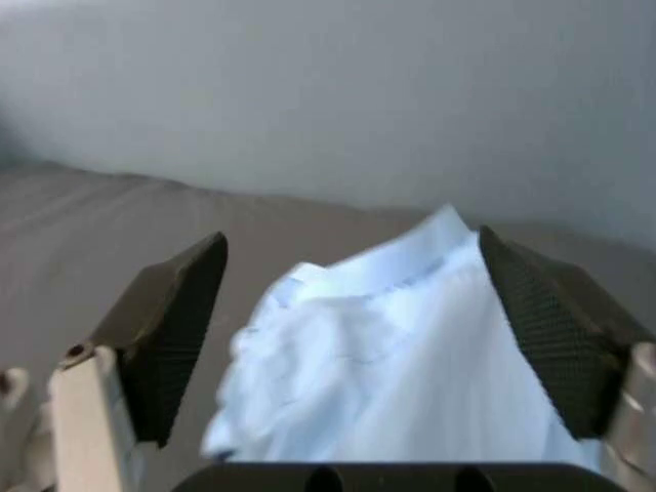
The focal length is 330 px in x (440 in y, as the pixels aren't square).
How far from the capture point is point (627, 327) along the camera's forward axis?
74mm

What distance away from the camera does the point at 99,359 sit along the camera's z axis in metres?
0.071

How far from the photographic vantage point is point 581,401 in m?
0.078

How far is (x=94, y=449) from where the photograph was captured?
5.9 centimetres

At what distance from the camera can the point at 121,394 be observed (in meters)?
0.072

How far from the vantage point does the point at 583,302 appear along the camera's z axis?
81mm

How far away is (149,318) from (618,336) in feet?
0.351

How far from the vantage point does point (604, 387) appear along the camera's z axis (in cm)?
7.2

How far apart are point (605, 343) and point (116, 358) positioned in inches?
4.24

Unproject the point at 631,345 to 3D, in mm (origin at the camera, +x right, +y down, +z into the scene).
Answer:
(65, 16, 70)

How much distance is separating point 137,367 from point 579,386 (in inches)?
4.03

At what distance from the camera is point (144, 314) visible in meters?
0.081

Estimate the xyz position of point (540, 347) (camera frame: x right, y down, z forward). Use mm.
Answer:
(60, 21, 91)

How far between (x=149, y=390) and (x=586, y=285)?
0.112m

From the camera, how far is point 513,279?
0.335 feet

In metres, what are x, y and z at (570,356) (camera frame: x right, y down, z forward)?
(0.060, 0.020, 0.080)
